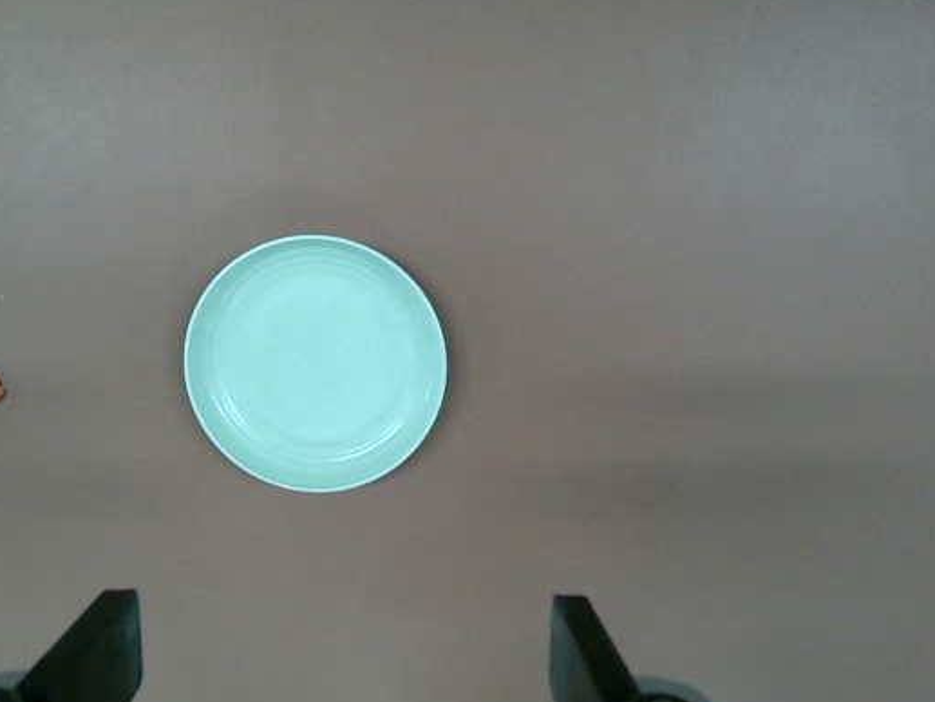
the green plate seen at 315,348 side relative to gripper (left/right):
Left.
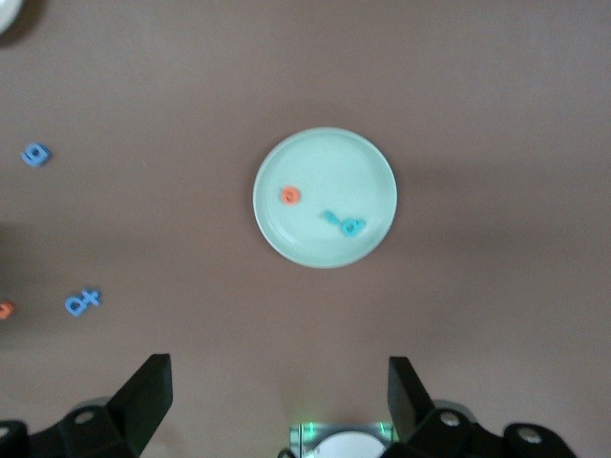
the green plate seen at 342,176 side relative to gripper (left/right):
Right.
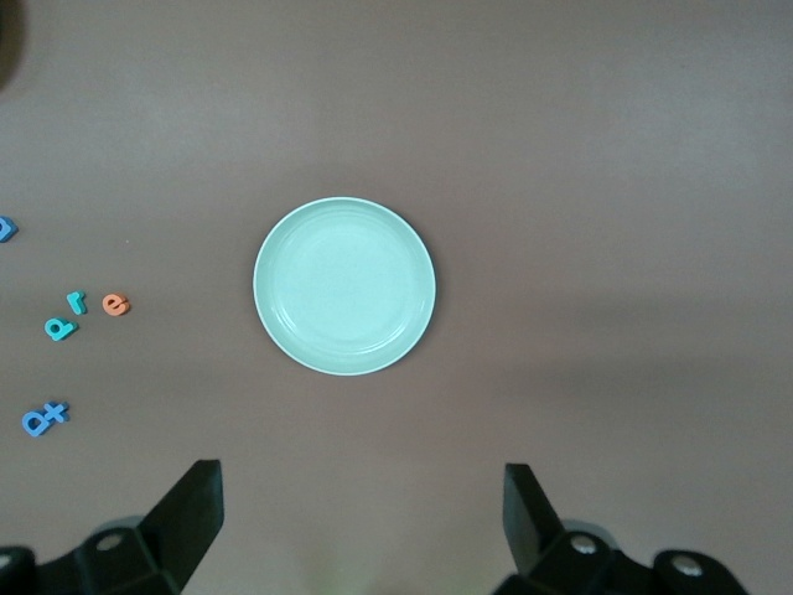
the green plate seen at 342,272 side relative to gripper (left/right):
Left.
